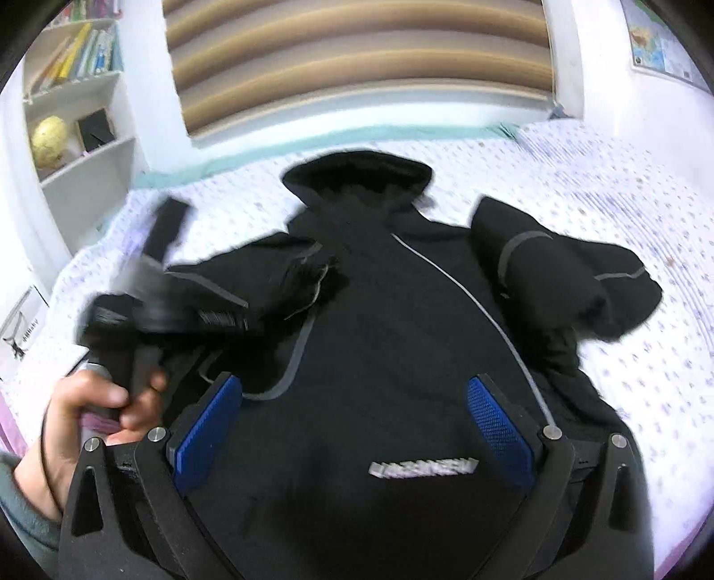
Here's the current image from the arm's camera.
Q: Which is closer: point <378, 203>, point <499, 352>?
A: Point <499, 352>
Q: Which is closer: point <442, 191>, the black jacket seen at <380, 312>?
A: The black jacket seen at <380, 312>
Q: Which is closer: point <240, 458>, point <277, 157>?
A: Point <240, 458>
